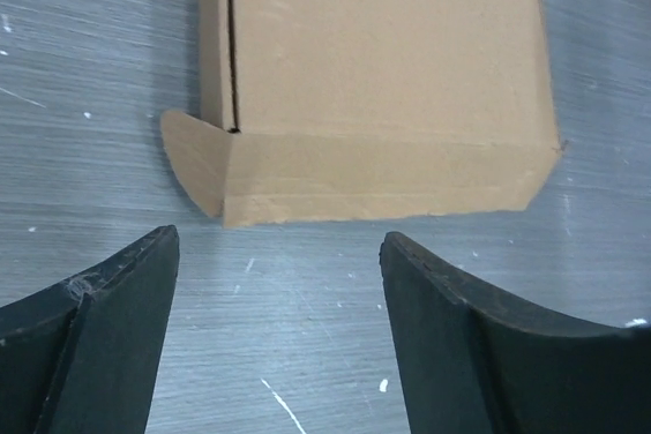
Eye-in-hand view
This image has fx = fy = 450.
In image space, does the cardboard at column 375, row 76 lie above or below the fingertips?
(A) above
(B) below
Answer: A
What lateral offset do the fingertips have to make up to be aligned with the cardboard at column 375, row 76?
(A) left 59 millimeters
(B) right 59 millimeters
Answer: B
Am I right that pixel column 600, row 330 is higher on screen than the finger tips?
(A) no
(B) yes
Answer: A
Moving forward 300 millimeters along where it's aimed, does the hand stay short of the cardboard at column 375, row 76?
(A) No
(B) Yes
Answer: A
